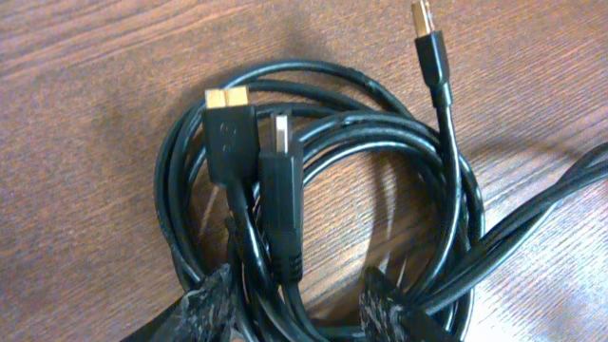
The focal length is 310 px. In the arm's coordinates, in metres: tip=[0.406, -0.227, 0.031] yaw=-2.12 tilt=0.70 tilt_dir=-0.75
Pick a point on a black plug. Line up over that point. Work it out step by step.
Black plug: at (281, 199)
Spot straight below the gripper: (301, 280)
Gap right in the picture ≈ -0.008 m
Gap up in the picture ≈ 0.023 m
Picture right, in the arm's axes = (cos(yaw), sin(yaw)) = (cos(-2.12), sin(-2.12)) = (-0.522, -0.853)
Picture up, in the arm's axes = (-sin(yaw), cos(yaw)) = (0.853, -0.522)
Move = gap right × picture right + gap up × picture up = -0.008 × (-0.522, -0.853) + 0.023 × (0.853, -0.522) = (0.024, -0.005) m
Goal = tip + move = (0.406, -0.227) + (0.024, -0.005) = (0.430, -0.232) m
Length of the move = √(0.024² + (-0.005)²) = 0.025 m
Lined up before moving (within 0.02 m)? 0.025 ≥ 0.02, so no
